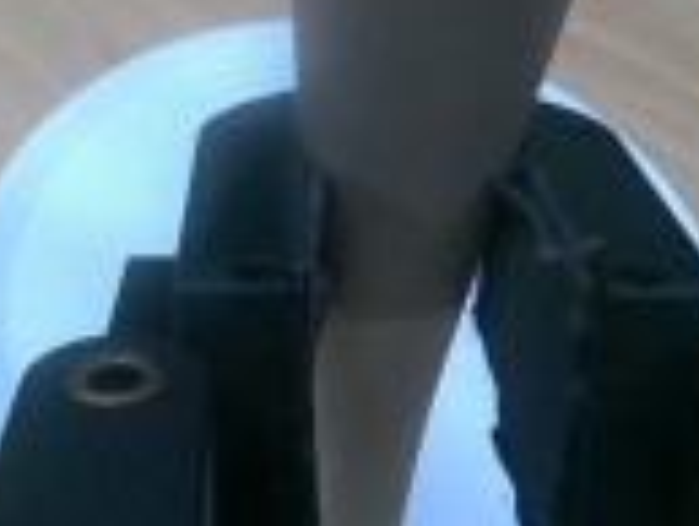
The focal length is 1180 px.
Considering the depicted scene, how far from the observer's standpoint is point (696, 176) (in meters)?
0.376

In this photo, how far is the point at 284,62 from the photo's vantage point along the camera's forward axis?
365 mm

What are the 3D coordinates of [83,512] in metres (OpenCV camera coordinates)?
(-0.014, 0.013, 0.061)

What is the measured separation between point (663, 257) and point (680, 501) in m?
0.016

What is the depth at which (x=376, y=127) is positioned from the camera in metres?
0.084

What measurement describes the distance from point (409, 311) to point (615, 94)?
1.025 feet

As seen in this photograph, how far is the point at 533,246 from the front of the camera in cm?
8.5

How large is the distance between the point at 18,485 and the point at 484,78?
4.0cm

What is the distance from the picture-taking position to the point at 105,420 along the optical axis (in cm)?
6.8

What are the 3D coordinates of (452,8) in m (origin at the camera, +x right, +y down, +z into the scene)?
(0.006, -0.016, 0.074)

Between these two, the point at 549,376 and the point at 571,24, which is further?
the point at 571,24

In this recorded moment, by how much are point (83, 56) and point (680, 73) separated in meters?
0.200

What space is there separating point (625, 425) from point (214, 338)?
1.08 inches

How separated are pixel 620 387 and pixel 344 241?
26 millimetres

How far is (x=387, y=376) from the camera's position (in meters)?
0.105

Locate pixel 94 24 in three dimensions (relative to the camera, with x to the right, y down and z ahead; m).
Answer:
(-0.085, -0.080, 0.385)

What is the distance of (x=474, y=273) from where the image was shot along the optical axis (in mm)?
100

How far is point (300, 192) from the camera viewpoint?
0.086m

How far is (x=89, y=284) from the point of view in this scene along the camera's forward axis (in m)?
0.310
